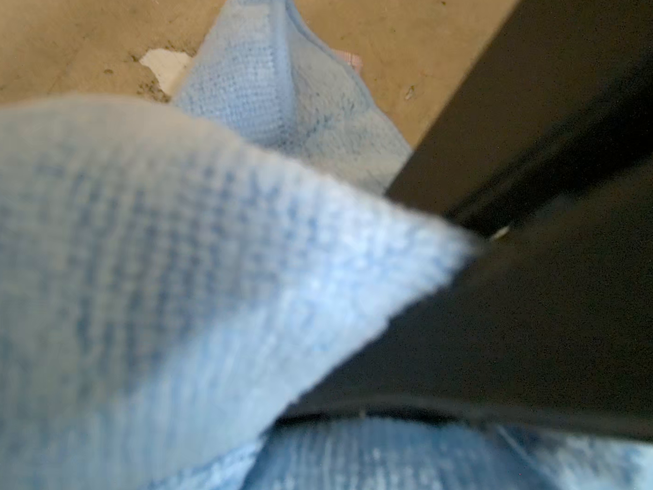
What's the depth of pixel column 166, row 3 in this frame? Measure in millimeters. Pixel column 166, row 3 sits about 122 millimeters away.
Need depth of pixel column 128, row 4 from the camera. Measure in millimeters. It's about 117 millimeters away.
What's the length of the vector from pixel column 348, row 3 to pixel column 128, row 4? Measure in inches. I'd say 3.8 inches.
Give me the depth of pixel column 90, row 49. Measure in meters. Roughly 0.109 meters from the viewpoint.
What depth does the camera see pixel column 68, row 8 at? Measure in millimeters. Somewhere near 109 millimeters.
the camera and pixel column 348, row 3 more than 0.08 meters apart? yes
